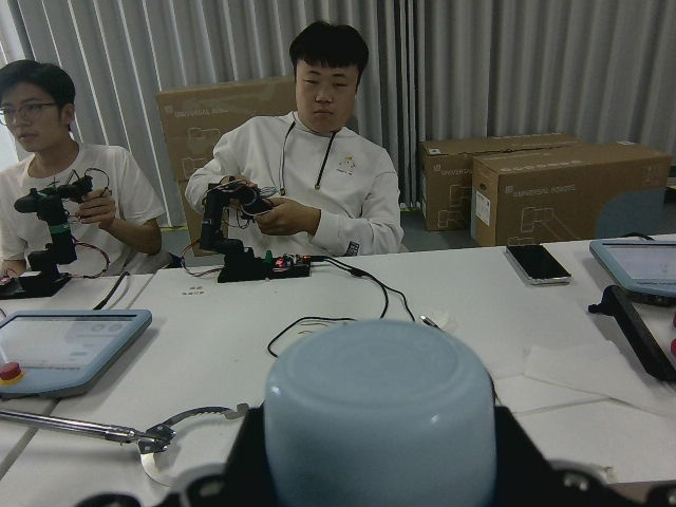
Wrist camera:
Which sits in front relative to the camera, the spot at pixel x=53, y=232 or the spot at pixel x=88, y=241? The spot at pixel x=53, y=232.
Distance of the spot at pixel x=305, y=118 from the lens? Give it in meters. 1.34 meters.
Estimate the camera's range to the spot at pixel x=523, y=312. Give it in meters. 0.85 meters.
